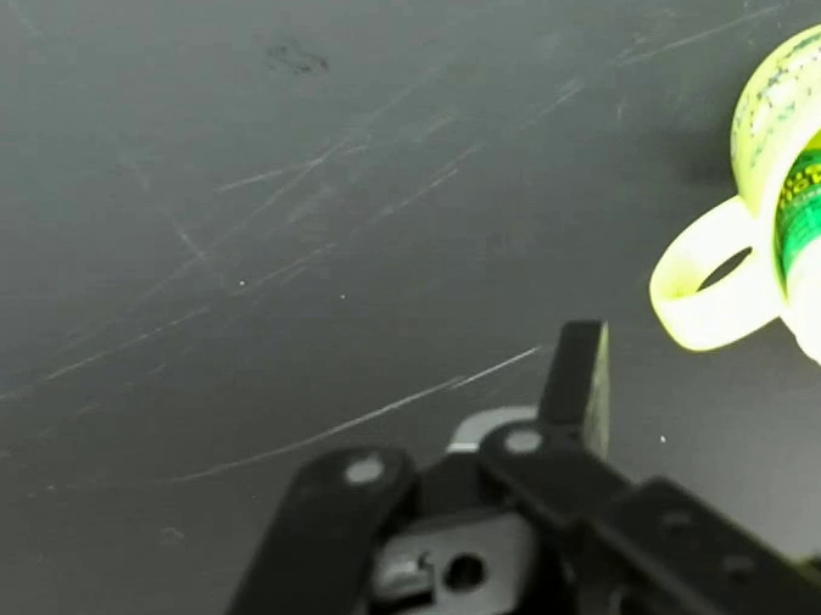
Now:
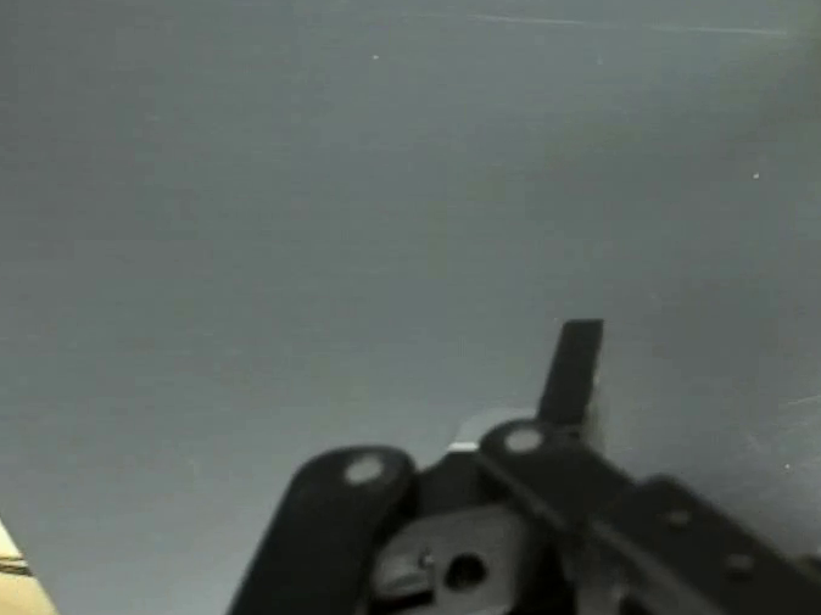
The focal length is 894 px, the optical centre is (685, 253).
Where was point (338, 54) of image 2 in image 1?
out of view
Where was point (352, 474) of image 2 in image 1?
on the gripper
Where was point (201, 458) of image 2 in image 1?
out of view
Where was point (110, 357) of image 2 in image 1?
out of view
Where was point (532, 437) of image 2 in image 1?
on the gripper
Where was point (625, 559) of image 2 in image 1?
on the gripper
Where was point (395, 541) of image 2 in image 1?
on the gripper
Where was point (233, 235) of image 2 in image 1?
out of view
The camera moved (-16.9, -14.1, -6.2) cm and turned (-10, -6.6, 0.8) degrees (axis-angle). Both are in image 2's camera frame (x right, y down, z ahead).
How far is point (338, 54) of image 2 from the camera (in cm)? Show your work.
Match in image 1: out of view, so can't triangulate
Estimated depth: about 31.0 cm
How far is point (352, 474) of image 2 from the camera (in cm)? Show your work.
Match in image 1: it moves with the camera, so can't triangulate
Estimated depth: about 10.6 cm
